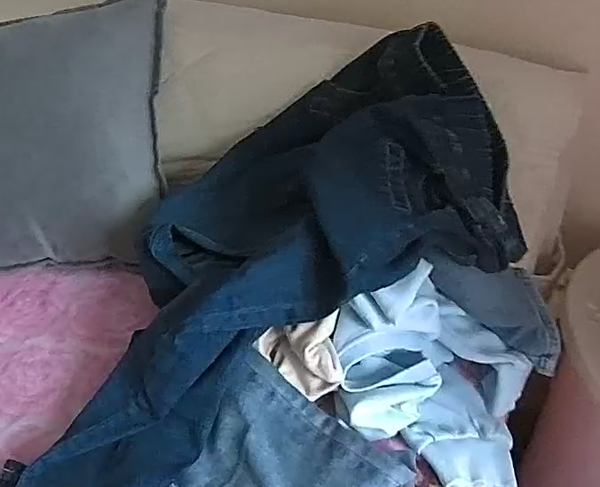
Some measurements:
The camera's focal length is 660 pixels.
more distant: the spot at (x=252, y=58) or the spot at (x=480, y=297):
The spot at (x=252, y=58).
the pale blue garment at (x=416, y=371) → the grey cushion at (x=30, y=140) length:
23.4 inches.
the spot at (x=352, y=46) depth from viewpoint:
36.3 inches.
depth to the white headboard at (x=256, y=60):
36.3 inches.
